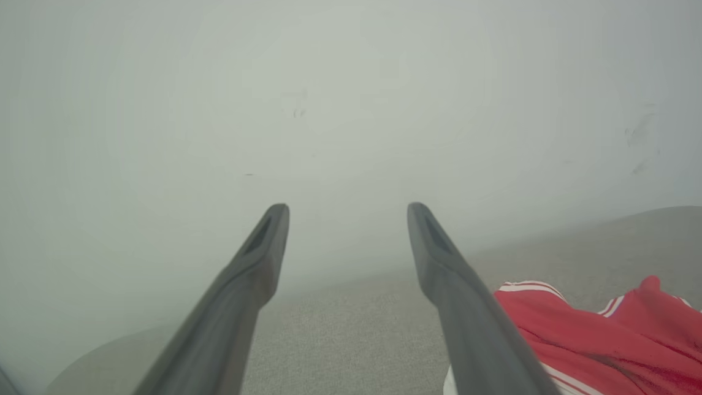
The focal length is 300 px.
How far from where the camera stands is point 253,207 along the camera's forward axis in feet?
1.811

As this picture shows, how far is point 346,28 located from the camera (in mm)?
483

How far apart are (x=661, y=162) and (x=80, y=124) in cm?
119.3

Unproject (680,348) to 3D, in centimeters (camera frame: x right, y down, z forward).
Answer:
(25.4, 11.7, 21.0)

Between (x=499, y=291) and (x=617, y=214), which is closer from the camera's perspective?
(x=499, y=291)

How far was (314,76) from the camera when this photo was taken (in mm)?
498

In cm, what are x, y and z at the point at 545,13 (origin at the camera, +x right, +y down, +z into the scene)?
(35.7, -34.0, 52.1)

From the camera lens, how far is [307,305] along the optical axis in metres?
0.424

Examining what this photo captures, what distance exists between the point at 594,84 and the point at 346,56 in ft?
1.678

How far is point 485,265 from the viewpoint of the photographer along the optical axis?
440 mm

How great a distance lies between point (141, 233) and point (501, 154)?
0.698 meters

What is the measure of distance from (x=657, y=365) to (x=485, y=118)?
1.494 feet

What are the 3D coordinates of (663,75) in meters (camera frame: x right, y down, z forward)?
(0.679, -0.265, 0.595)

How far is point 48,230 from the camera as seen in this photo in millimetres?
510

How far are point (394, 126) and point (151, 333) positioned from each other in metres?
0.507

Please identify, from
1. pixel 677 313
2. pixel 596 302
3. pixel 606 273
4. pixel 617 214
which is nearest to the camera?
pixel 677 313

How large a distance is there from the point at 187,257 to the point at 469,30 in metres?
0.659

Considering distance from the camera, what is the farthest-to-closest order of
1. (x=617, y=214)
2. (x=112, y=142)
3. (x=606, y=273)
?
(x=617, y=214) > (x=112, y=142) > (x=606, y=273)

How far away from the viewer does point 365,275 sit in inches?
24.75

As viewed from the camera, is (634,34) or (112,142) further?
(634,34)

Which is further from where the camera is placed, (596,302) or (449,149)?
(449,149)

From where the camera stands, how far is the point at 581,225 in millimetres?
682

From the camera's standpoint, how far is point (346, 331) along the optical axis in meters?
0.359
